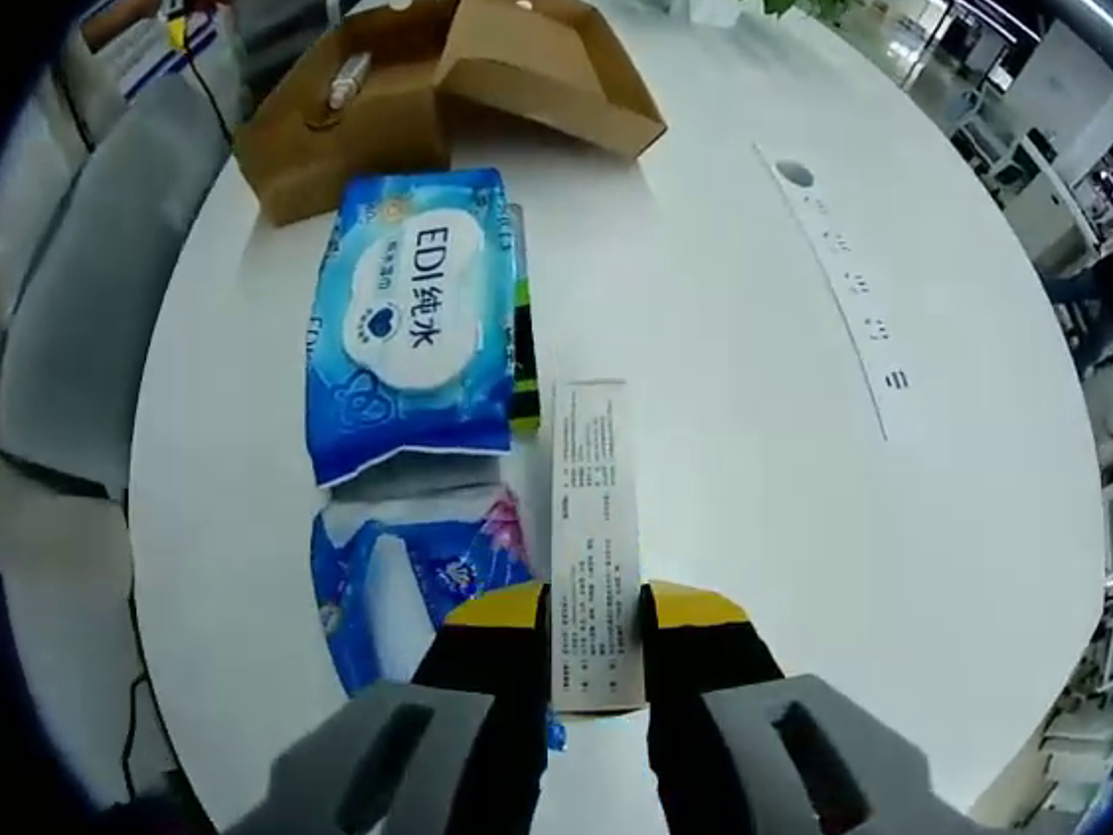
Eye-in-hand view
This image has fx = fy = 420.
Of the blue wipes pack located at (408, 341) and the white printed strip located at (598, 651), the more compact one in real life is the white printed strip.
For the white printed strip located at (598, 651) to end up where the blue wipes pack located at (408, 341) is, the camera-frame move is 8.9 centimetres left, 9.7 centimetres up and 8.1 centimetres forward.
